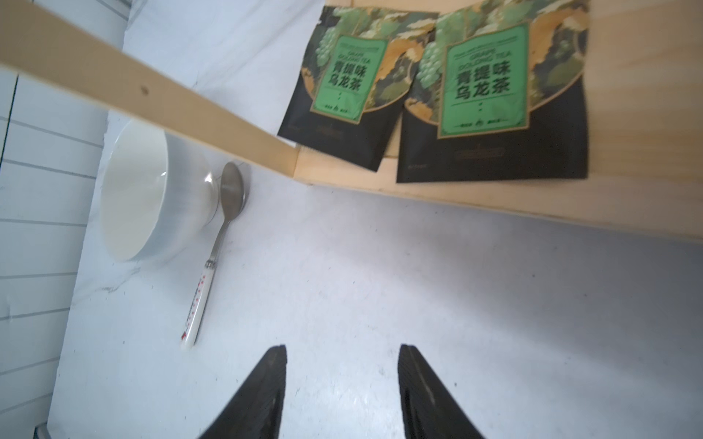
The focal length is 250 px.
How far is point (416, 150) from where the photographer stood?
13.7 cm

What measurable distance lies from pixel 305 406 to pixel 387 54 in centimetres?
22.7

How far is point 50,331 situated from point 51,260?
0.115 meters

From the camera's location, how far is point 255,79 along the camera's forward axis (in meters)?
0.250

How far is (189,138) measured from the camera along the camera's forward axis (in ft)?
0.373

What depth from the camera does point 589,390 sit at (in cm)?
11.0

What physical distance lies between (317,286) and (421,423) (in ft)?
0.402

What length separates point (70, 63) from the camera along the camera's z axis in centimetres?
7.9

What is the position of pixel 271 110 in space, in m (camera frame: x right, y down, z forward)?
(-0.066, -0.097, 0.232)

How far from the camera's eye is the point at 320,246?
188 millimetres

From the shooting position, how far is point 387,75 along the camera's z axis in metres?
0.147

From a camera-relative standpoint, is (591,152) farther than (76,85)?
Yes

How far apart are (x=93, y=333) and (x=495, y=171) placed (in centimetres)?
52.8

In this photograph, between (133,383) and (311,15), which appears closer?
(311,15)

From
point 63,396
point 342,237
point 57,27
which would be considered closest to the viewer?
point 57,27

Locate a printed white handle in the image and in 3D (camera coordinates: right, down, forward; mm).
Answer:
(198, 307), at (-137, 78, 235)

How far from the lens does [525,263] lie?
0.417ft

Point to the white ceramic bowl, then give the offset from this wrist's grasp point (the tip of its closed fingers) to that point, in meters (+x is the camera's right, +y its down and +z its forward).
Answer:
(140, 190), offset (-0.195, -0.077, 0.141)

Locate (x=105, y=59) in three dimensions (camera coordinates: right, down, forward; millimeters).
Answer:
(-83, -53, 86)
